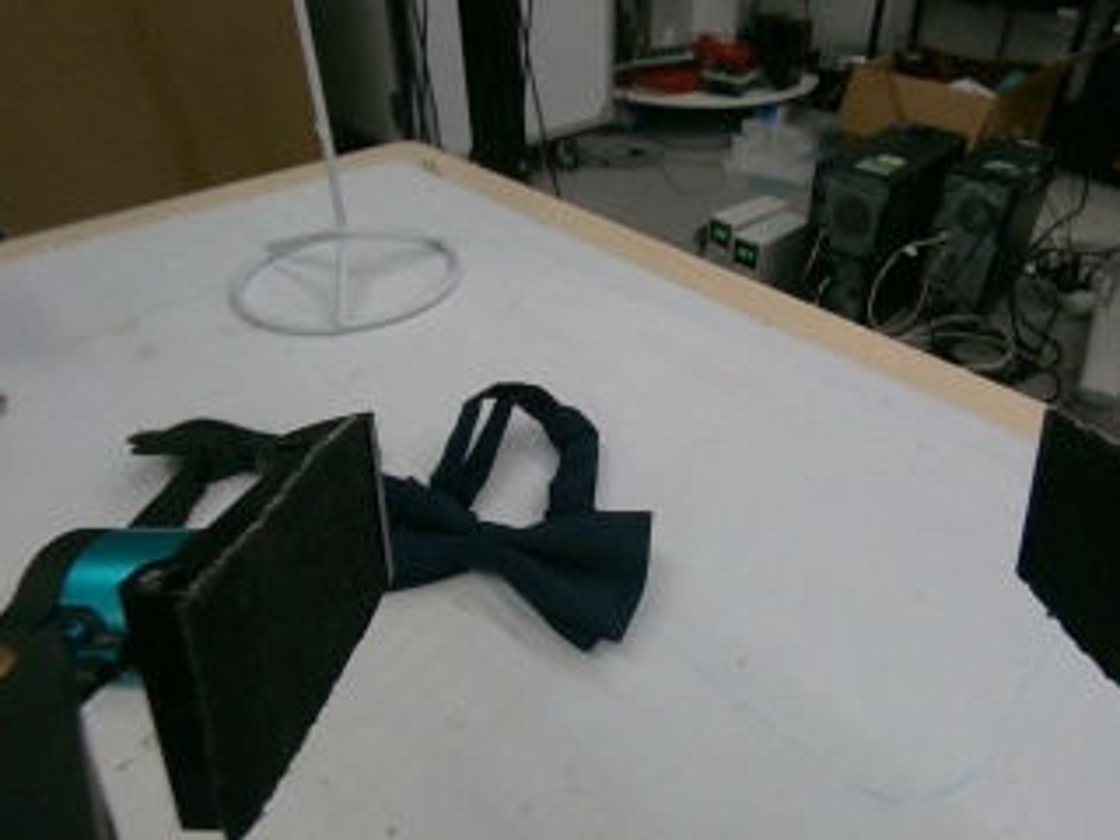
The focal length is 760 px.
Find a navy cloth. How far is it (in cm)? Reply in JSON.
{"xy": [575, 561], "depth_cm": 27.2}
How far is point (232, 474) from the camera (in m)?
0.33
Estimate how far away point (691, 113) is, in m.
2.91
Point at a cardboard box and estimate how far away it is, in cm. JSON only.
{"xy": [897, 92], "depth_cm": 227.7}
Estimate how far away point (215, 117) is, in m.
1.79
